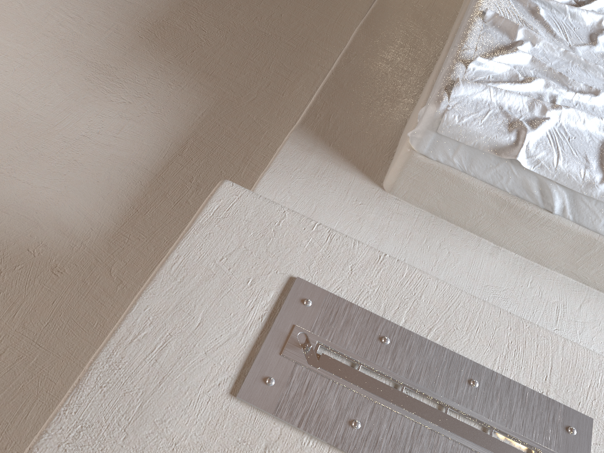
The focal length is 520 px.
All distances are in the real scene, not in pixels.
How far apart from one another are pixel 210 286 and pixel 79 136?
1.19m

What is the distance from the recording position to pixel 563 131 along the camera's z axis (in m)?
1.58

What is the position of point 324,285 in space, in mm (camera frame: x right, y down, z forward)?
(52, 138, 1192)

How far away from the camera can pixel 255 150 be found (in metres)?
2.14

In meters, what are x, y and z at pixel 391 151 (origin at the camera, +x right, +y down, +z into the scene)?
(0.34, -0.28, 1.99)

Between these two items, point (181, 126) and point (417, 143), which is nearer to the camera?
point (417, 143)

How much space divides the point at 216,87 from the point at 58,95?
64 cm

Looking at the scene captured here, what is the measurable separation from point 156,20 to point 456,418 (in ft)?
7.17

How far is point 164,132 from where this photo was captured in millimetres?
2101

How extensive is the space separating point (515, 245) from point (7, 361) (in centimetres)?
164

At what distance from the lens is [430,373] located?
1.12m

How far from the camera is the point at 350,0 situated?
9.38 ft

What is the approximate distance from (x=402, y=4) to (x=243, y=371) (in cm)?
213

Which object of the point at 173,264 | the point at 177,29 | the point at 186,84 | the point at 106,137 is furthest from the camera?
the point at 177,29

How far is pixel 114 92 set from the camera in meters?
2.17

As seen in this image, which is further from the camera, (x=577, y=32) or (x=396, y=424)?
(x=577, y=32)

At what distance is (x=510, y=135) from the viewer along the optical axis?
152 cm

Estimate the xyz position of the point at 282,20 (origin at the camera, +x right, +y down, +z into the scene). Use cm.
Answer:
(-10, -104, 265)

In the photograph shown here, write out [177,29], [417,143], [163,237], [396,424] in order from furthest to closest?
[177,29], [163,237], [417,143], [396,424]

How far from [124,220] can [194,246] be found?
30.3 inches

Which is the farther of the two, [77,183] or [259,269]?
[77,183]

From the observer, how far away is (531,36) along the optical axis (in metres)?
1.79

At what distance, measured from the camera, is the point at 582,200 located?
1.57m
